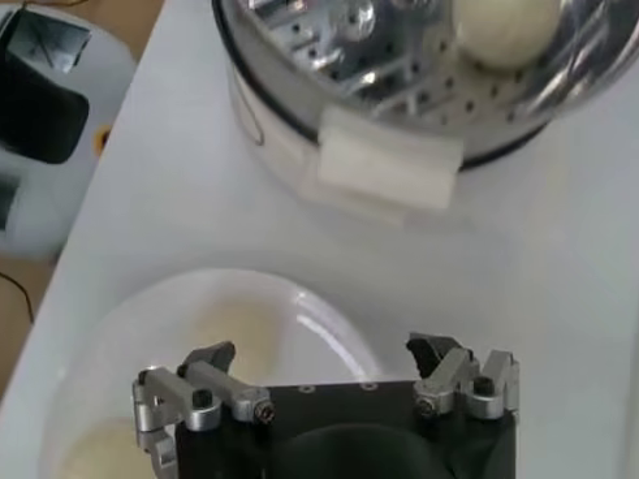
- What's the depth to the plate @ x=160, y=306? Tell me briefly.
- Around 0.38 m.
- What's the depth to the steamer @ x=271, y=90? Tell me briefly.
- Around 0.29 m.
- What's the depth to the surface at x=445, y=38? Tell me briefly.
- Around 0.33 m.
